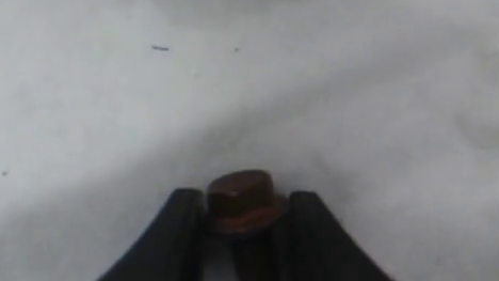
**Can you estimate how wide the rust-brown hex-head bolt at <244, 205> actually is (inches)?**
~0.7 inches

